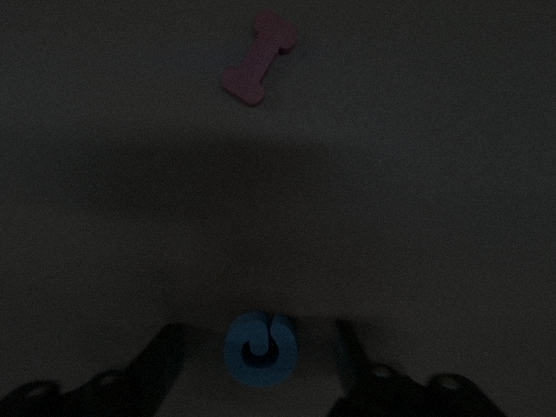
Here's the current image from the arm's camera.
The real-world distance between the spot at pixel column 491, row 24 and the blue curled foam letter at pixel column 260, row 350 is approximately 6.3 inches.
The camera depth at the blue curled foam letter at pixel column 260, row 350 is 5.5 inches.
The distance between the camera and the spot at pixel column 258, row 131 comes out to 5.3 inches.
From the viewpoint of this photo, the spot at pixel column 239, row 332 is 5.4 inches away.
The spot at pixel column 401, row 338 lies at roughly 5.8 inches from the camera.
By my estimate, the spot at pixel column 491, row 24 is 5.1 inches from the camera.
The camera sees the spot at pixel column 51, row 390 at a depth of 4.0 inches.
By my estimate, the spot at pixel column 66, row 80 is 5.1 inches from the camera.
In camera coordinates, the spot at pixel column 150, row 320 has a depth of 5.7 inches.
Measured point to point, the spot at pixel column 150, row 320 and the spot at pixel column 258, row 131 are 3.7 inches apart.
